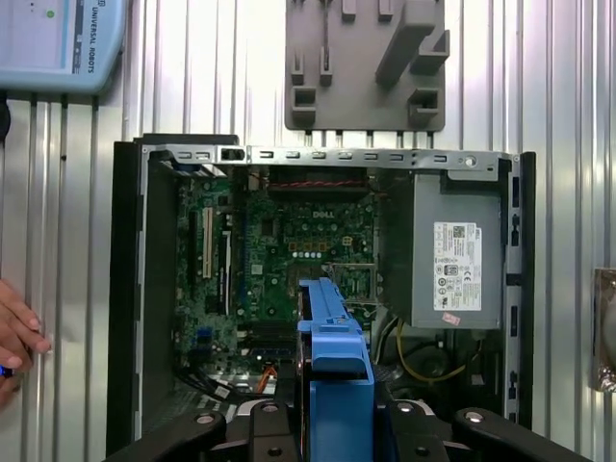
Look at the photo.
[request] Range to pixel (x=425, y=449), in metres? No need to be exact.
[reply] 0.09 metres
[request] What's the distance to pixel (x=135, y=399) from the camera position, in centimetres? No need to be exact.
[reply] 32 centimetres
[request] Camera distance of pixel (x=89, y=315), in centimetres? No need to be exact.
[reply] 49 centimetres
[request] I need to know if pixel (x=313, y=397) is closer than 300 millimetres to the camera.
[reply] yes
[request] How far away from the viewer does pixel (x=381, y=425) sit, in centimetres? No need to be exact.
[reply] 12 centimetres
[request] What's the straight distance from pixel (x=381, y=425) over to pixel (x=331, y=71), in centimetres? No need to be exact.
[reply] 44 centimetres
